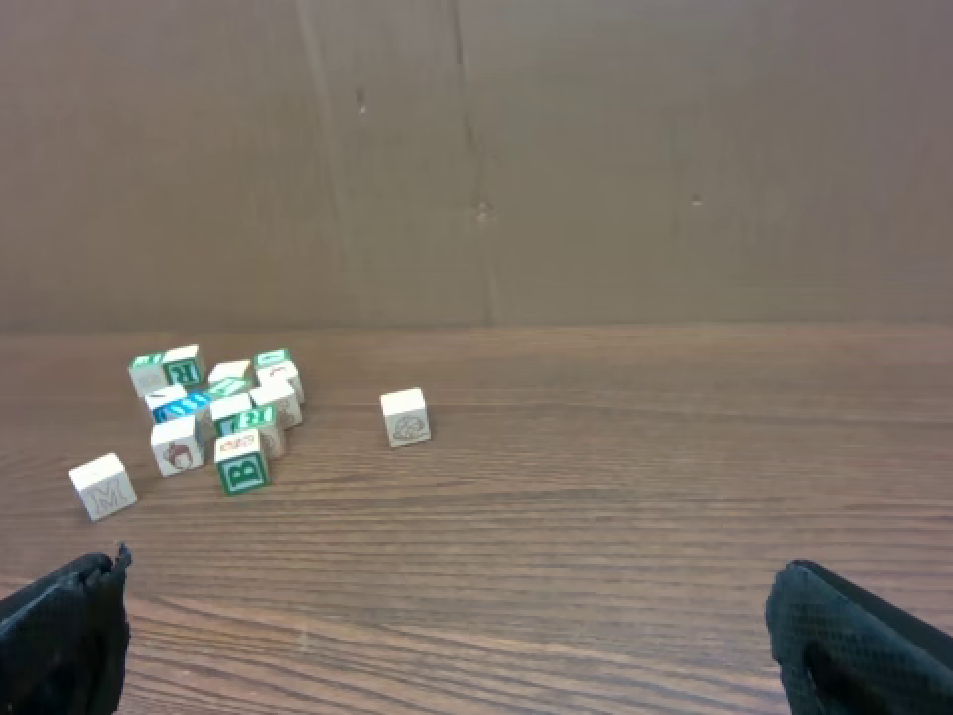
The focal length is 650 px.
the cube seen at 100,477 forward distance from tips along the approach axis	285 millimetres
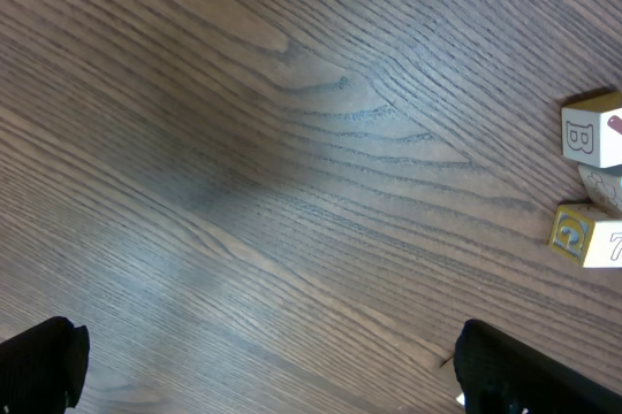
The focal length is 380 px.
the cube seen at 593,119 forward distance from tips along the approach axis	123 millimetres
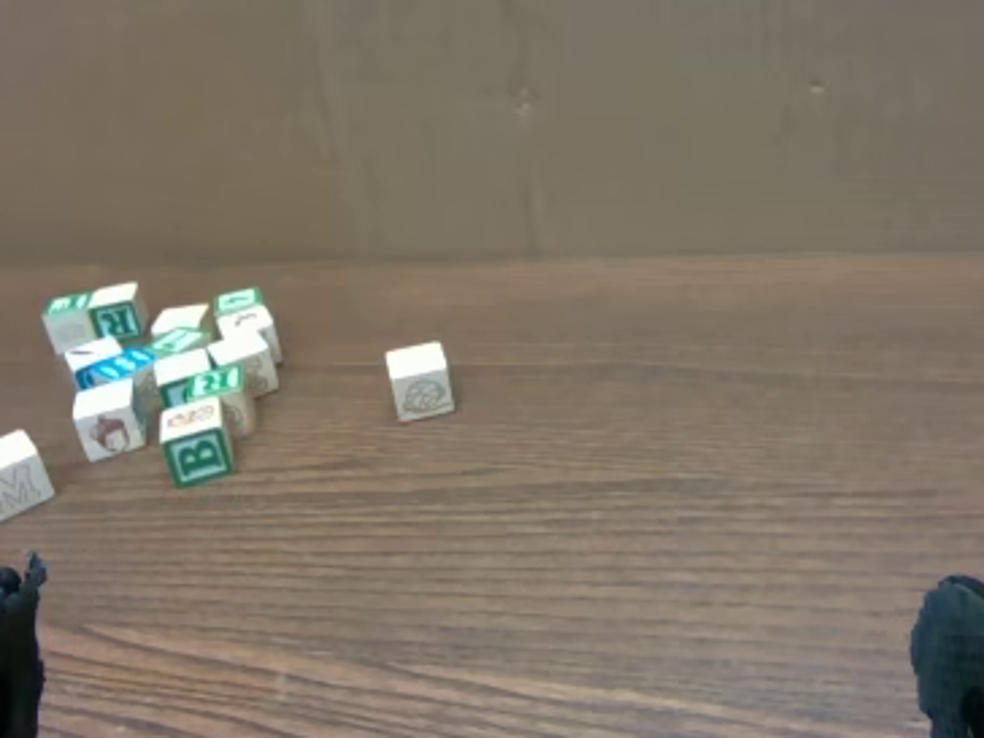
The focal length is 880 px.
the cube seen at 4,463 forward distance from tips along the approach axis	285 millimetres
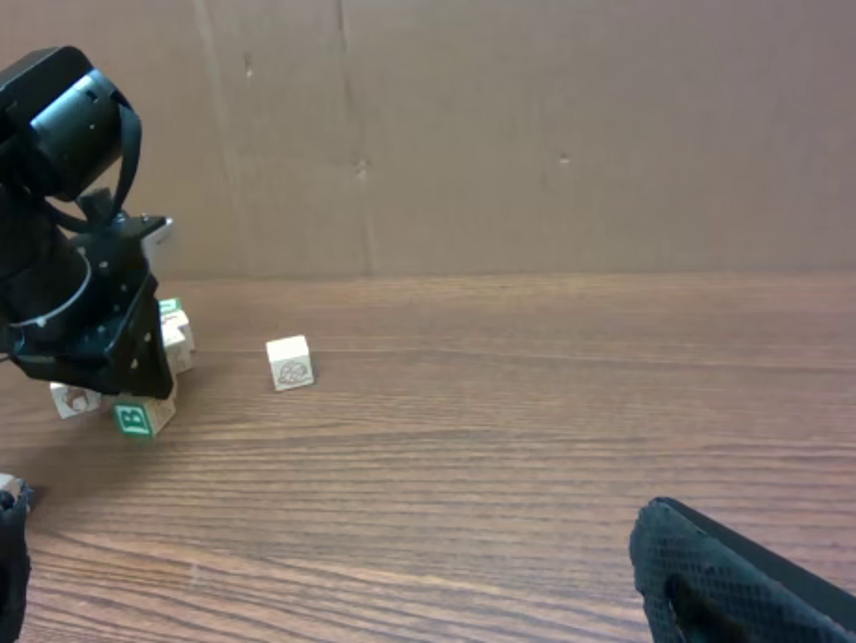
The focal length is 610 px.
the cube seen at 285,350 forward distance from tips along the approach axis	339 millimetres
